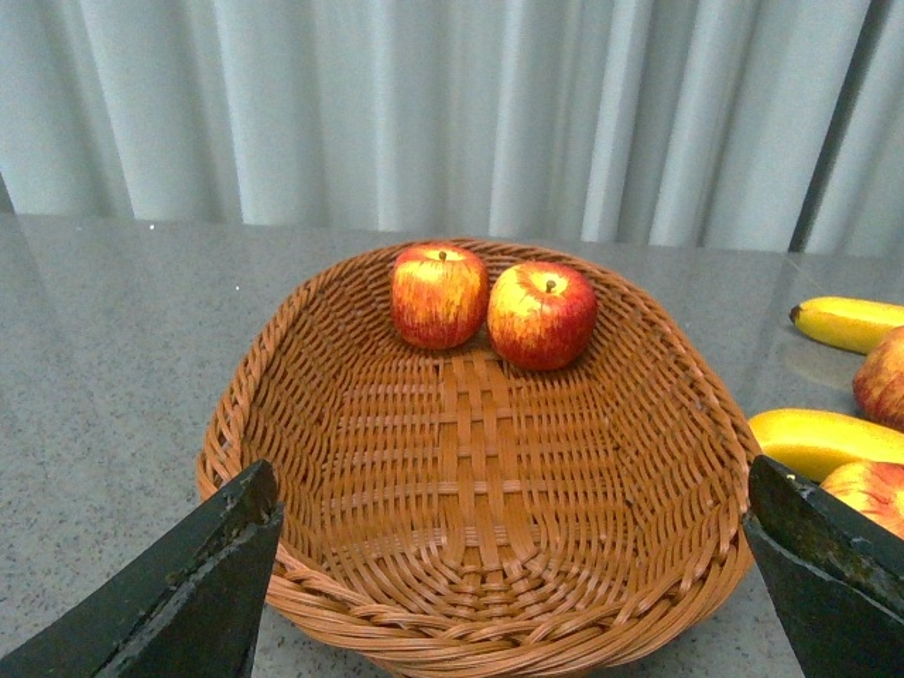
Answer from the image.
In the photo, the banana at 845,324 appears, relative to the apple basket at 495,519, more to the right.
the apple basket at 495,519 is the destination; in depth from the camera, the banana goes closer
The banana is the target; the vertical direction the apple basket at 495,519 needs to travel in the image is up.
